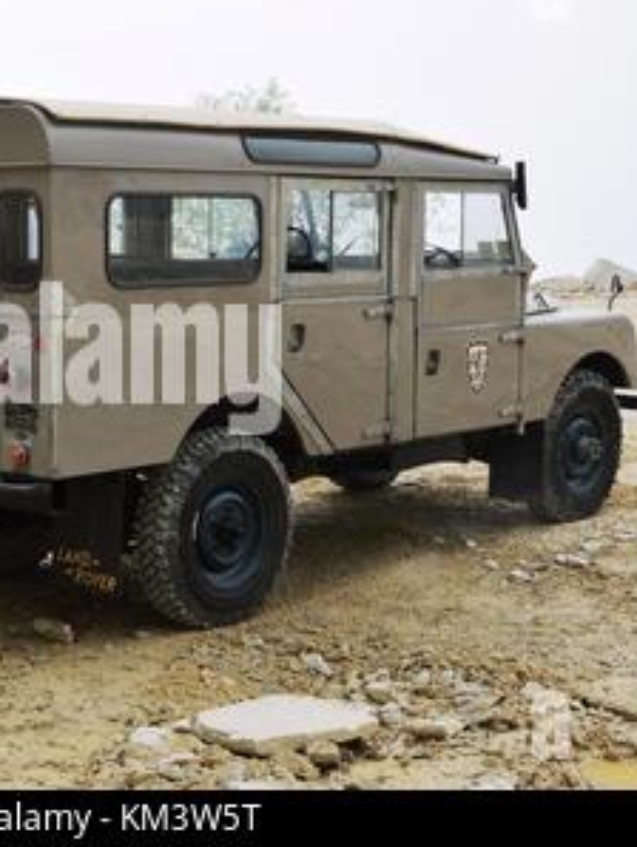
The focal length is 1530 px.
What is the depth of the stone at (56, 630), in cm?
630.9
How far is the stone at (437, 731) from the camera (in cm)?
510.5
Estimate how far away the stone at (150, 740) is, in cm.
506.6
